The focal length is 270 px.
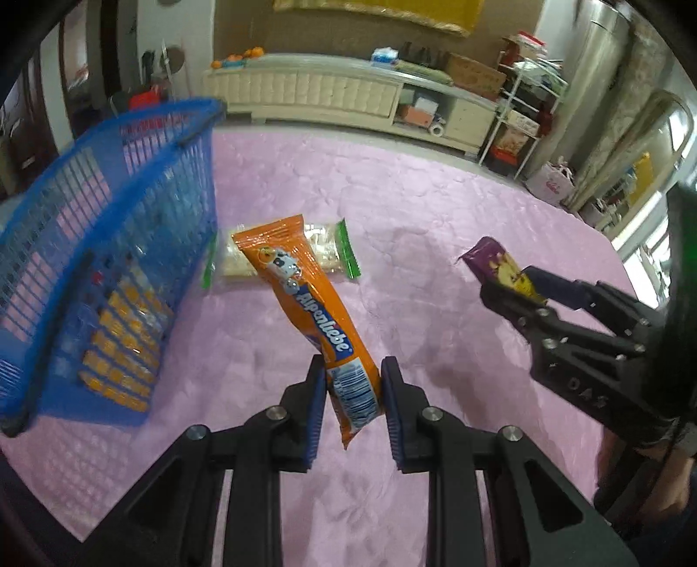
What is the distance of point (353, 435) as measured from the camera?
0.109m

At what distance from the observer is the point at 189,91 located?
0.952 m

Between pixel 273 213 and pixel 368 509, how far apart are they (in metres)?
0.251

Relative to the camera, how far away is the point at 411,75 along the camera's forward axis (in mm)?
1025

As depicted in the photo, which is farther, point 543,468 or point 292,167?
point 292,167

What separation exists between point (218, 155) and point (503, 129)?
1634 millimetres

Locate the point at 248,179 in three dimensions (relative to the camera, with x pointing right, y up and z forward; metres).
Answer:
(-0.114, 0.125, 0.262)

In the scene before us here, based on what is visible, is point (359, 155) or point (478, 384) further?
point (359, 155)

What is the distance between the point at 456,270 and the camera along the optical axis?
9.46 inches

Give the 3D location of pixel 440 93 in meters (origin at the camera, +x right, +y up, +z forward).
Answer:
(0.517, 1.162, 1.186)

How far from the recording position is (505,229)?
296 millimetres

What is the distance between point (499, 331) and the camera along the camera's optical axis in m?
0.212

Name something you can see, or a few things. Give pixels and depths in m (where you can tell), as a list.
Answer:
- orange Alpenliebe pack [305, 301]: 0.103 m
- blue basket [104, 244]

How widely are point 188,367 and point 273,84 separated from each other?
1463 millimetres

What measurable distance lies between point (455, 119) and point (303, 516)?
5.611 ft

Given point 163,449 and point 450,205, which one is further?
point 450,205

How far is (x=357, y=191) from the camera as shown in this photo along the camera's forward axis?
0.276 meters

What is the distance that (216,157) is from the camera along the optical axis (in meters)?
0.280
